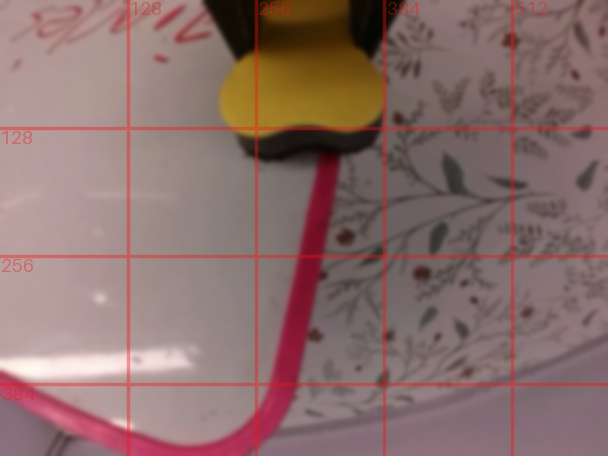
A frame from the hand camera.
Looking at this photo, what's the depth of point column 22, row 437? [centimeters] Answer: 47.9 cm
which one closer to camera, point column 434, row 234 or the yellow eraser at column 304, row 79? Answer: the yellow eraser at column 304, row 79
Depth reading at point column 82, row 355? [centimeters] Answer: 6.9 cm
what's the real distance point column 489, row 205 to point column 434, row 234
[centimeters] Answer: 5.2 cm
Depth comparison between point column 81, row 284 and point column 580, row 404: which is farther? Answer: point column 580, row 404
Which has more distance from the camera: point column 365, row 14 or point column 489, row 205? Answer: point column 489, row 205
